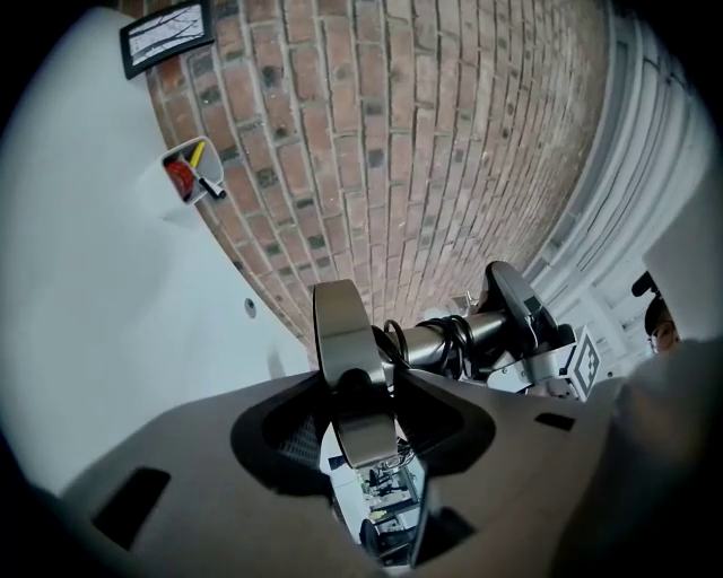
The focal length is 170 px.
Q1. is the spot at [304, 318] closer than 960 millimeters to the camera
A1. yes

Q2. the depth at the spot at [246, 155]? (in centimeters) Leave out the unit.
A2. 23.6

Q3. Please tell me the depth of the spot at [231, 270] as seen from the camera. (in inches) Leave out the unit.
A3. 14.4

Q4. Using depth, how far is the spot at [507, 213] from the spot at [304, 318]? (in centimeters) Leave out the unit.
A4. 97.7

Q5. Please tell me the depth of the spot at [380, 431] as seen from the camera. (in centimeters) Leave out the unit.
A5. 7.3

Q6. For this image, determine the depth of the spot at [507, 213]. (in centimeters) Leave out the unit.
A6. 55.8

